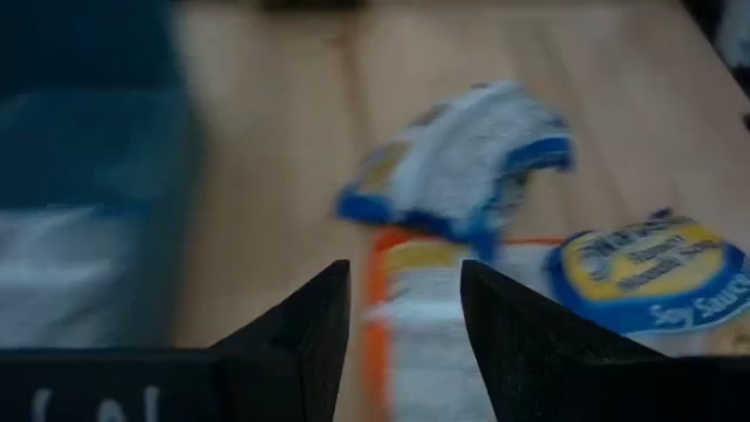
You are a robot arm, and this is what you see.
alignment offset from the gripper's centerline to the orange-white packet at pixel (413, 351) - Right: 0.7 centimeters; down: 7.2 centimeters
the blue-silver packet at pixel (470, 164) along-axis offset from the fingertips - 10.0 centimeters
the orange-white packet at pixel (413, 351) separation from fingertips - 9.2 centimeters
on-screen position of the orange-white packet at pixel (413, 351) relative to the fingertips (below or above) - Below
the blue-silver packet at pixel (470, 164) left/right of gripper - Right
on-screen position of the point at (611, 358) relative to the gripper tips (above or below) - Below
